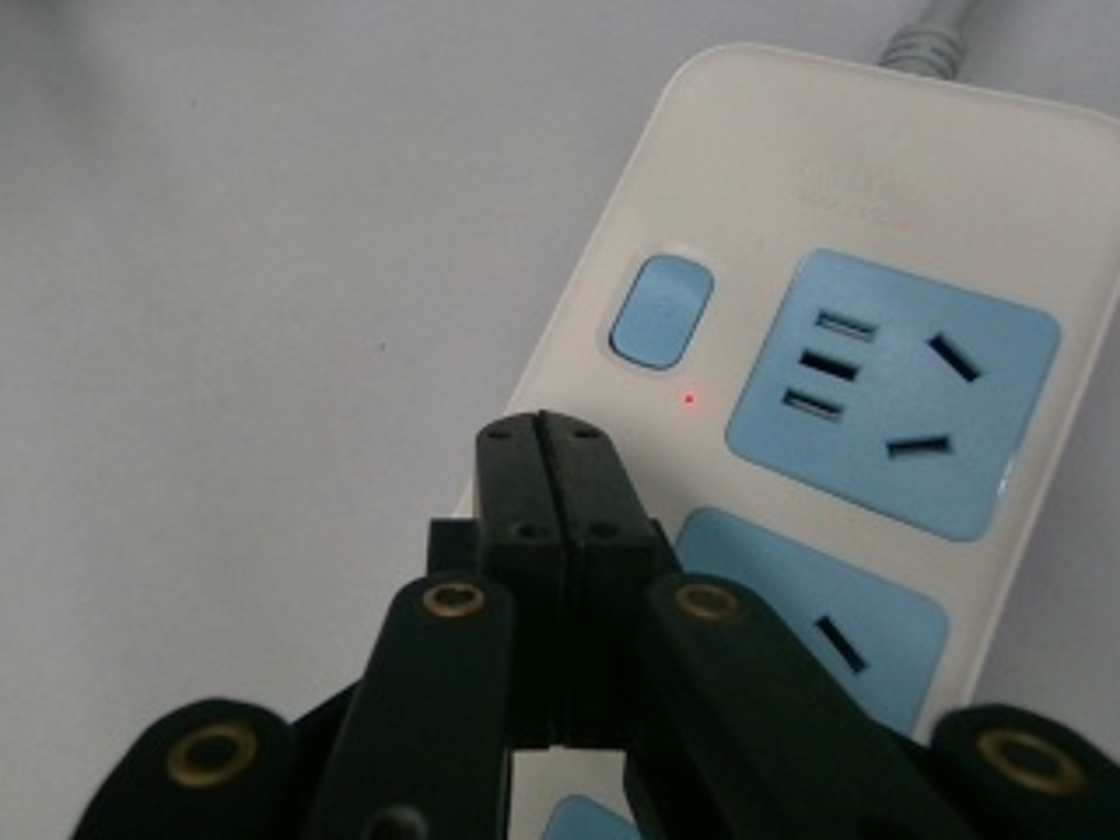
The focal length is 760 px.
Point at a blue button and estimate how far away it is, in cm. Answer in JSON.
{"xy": [673, 285], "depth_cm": 11.6}
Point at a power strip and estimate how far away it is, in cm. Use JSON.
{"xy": [820, 341], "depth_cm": 10.8}
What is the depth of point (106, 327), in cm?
18.1
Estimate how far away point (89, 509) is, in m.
0.168
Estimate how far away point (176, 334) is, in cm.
17.5
